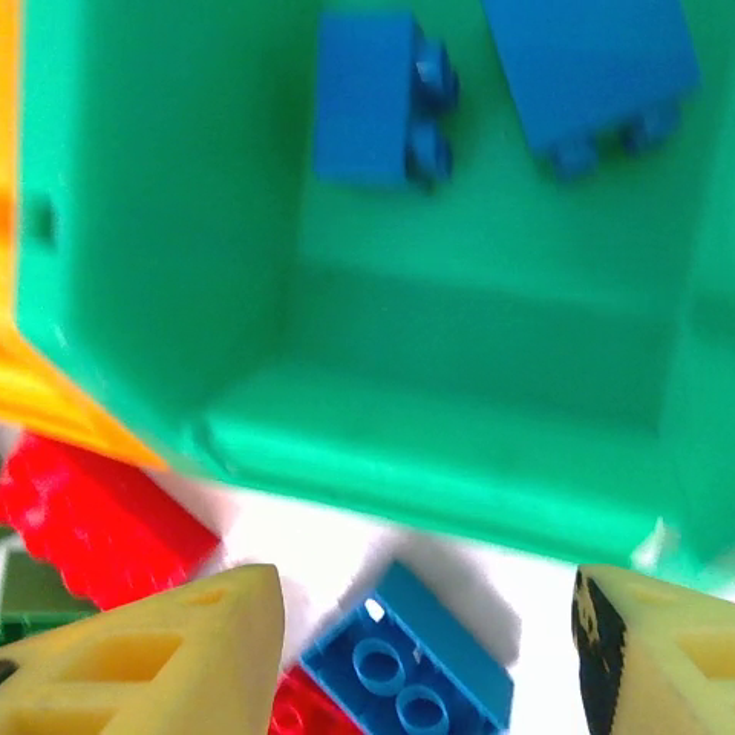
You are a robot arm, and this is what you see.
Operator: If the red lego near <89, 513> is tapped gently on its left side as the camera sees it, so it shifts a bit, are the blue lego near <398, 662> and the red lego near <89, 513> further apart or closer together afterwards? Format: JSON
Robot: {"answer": "closer together"}
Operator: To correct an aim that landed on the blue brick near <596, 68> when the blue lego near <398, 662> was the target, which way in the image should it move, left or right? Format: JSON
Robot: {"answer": "left"}
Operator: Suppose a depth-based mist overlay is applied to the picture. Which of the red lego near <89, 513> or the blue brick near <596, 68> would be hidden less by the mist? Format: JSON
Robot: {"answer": "the blue brick"}
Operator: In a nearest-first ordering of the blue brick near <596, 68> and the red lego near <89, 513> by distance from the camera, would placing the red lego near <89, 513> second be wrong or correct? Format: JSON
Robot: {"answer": "correct"}
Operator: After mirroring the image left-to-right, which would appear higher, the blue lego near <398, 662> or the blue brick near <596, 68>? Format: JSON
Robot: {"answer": "the blue brick"}
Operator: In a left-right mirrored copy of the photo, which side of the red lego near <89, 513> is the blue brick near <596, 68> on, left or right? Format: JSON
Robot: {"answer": "left"}
